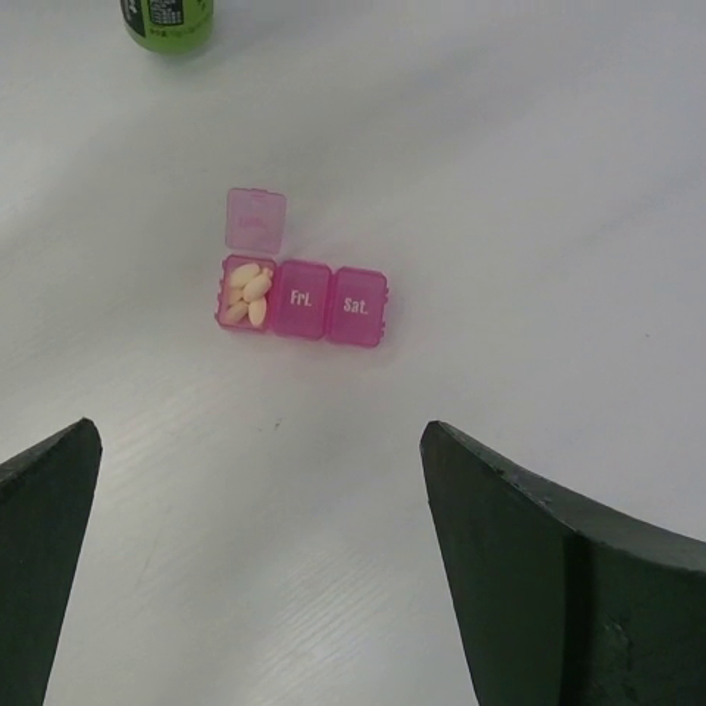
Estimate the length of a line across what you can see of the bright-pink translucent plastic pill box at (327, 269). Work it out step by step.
Real span ≈ 8.3 cm
Edges: (225, 259), (384, 275)
Apparent span = sqrt((384 - 225)^2 + (275 - 259)^2) = 160 px
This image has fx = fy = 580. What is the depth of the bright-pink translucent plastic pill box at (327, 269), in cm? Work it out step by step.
Depth = focal length * real span / apparent span = 580 * 8.3 / 160 = 30.1 cm
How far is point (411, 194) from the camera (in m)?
0.328
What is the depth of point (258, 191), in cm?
26.7
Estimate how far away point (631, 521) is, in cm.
8.7
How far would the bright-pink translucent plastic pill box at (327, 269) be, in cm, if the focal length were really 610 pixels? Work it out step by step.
Depth = focal length * real span / apparent span = 610 * 8.3 / 160 = 31.6 cm
